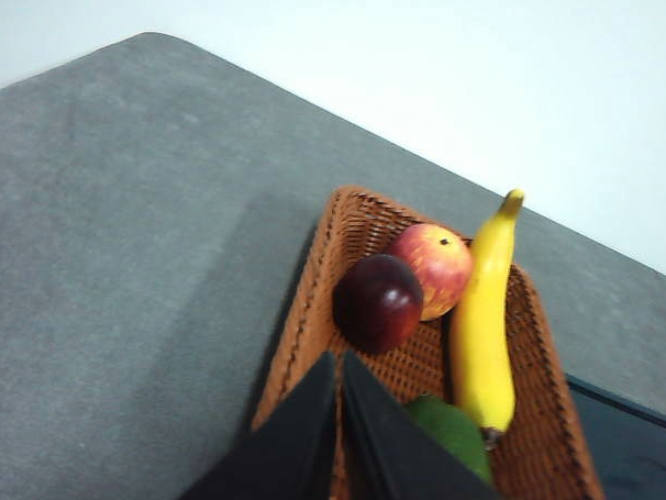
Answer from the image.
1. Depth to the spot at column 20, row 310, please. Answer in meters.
0.278m
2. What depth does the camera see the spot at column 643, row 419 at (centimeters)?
46.5cm
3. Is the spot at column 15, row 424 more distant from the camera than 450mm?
No
